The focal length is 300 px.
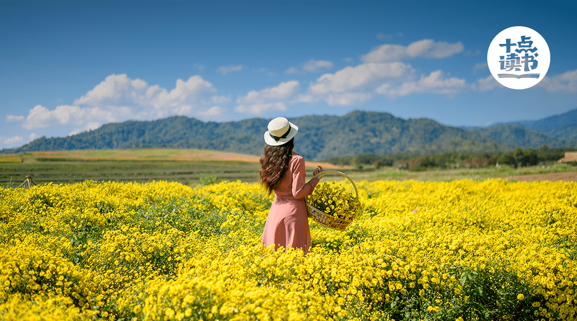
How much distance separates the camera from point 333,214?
15.1 ft

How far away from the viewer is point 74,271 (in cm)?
325

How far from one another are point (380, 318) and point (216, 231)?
419 centimetres

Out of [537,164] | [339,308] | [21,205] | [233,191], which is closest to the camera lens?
[339,308]

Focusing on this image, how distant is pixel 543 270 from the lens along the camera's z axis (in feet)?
11.8

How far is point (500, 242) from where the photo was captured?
494 cm

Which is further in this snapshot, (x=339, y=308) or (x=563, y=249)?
(x=563, y=249)

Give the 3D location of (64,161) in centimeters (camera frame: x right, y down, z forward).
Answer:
(-1402, 8, 1861)

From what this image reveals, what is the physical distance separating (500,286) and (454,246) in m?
0.87

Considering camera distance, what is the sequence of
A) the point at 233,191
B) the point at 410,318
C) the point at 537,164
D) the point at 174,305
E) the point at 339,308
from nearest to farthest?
1. the point at 174,305
2. the point at 339,308
3. the point at 410,318
4. the point at 233,191
5. the point at 537,164

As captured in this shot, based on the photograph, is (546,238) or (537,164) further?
(537,164)

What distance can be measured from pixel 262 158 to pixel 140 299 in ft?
7.19

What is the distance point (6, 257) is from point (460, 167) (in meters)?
40.1

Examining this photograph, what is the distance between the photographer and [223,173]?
3095 centimetres

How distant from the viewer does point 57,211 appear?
6.79m

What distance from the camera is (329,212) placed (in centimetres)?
460

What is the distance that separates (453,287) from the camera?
3498 mm

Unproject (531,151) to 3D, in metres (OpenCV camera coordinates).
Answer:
(27.45, -0.99, 33.56)

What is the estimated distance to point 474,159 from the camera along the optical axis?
36.3m

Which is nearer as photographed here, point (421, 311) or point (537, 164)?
point (421, 311)

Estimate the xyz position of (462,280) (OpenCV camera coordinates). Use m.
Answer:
(2.04, 1.40, 3.47)

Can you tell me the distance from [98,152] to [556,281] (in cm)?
3134

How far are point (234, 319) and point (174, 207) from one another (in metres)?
5.84
